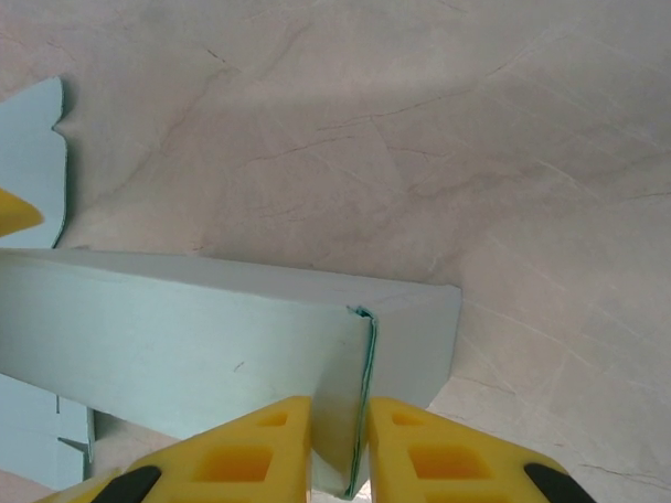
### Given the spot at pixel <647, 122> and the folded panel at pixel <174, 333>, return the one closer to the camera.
the folded panel at pixel <174, 333>

